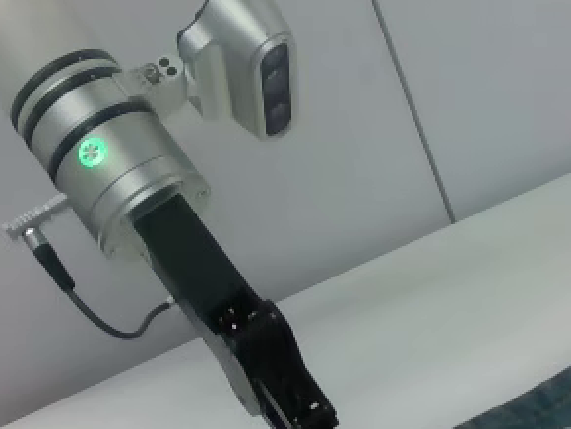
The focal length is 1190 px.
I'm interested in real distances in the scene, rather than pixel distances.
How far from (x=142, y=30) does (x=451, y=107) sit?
0.769 ft

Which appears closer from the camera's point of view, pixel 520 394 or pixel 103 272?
pixel 520 394

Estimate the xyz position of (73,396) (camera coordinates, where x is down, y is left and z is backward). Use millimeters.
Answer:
(125, 146, -824)

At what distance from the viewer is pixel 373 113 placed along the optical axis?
2.843 feet

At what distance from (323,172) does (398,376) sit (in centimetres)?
25.7

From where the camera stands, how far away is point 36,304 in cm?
82.3

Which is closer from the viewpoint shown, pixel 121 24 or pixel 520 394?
pixel 520 394

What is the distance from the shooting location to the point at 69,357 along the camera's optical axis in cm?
83.6

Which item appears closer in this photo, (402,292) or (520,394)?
(520,394)

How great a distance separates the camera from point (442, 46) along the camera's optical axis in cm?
87.0

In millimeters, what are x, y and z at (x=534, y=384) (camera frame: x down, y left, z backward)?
(81, -118, -566)

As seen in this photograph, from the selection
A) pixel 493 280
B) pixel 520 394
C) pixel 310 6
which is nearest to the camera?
pixel 520 394

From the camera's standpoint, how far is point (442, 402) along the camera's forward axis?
1.922ft

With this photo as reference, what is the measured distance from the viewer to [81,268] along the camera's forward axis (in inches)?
32.70

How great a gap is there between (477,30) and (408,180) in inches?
4.75

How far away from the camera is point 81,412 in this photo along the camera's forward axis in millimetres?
783

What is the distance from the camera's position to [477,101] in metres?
0.883

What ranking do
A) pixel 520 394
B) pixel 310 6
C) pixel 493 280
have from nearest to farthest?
pixel 520 394 < pixel 493 280 < pixel 310 6

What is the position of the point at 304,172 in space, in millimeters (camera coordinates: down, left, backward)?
(-31, -14, -862)

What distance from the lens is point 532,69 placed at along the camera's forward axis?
889mm

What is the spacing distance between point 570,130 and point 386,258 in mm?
178

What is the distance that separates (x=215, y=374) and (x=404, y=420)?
195 millimetres

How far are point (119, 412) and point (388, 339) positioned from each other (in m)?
0.182
